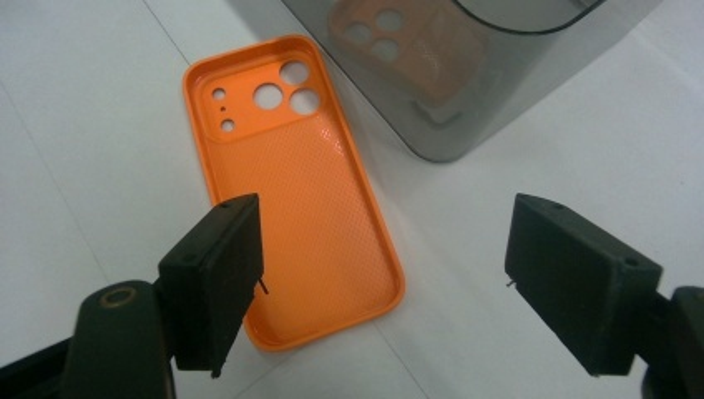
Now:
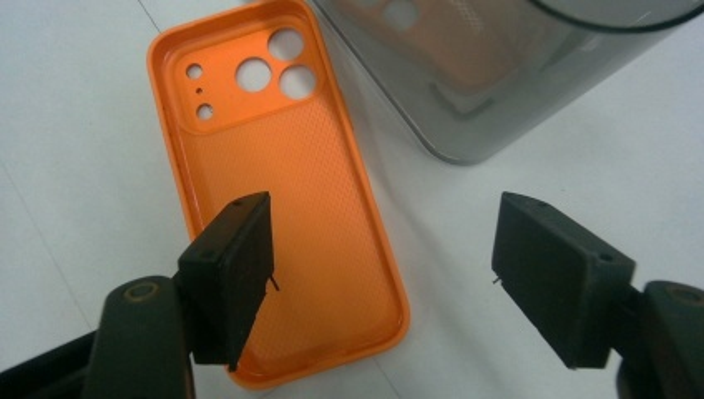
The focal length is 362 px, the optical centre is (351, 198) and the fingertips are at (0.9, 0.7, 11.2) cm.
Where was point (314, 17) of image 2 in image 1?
[318, 52]
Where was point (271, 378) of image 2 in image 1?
[286, 342]
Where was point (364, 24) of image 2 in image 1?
[359, 54]
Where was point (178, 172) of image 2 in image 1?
[207, 172]
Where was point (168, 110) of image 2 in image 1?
[198, 123]
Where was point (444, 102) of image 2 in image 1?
[423, 115]
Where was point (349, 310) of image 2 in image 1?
[352, 284]
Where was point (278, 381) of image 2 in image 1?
[292, 346]
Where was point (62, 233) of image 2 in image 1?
[100, 227]
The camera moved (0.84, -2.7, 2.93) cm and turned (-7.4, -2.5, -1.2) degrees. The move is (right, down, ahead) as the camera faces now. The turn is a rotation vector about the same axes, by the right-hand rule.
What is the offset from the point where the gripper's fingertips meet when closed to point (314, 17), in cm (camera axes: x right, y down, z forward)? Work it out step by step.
Match in image 1: (318, 52)
Lens distortion: small
With the camera's turn undone = (318, 52) rotated by (7.4, 2.5, 1.2) degrees = (336, -6)
Shift in y = -6 - 17 = -23 px
Pixels from centre = -6 - 198 = -204 px
Depth = (focal length * move down - pixels from centre * move ahead) / shift = (362 * (-2.7) - (-204) * 2.93) / (-23) = (-977.4 - (-597.72)) / (-23) = -379.68 / (-23) = 16.5 cm
Right of the camera = (x - centre x) * depth / focal length = (314 - 351) * 16.5 / 362 = -1.7 cm
Down from the camera = (y - centre y) * depth / focal length = (17 - 198) * 16.5 / 362 = -8.2 cm
From the fingertips = (right, down, depth) - fingertips = (-1.7, -8.2, 16.5) - (0.9, 0.7, 11.2) = (-2.6, -8.9, 5.3) cm
If I closed now, would that point be between the fingertips? no
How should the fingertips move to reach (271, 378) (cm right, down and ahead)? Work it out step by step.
Match in image 1: (286, 342)
Lens distortion: small
With the camera's turn undone = (286, 342) rotated by (7.4, 2.5, 1.2) degrees = (302, 288)
Shift in y = 288 - 378 = -90 px
Pixels from centre = 288 - 198 = 90 px
Depth = (focal length * move down - pixels from centre * move ahead) / shift = (362 * (-2.7) - 90 * 2.93) / (-90) = (-977.4 - 263.7) / (-90) = -1241.1 / (-90) = 13.8 cm
Right of the camera = (x - centre x) * depth / focal length = (271 - 351) * 13.8 / 362 = -3.0 cm
Down from the camera = (y - centre y) * depth / focal length = (378 - 198) * 13.8 / 362 = 6.9 cm
From the fingertips = (right, down, depth) - fingertips = (-3.0, 6.9, 13.8) - (0.9, 0.7, 11.2) = (-3.9, 6.2, 2.6) cm
If I closed now, would that point be between the fingertips? no
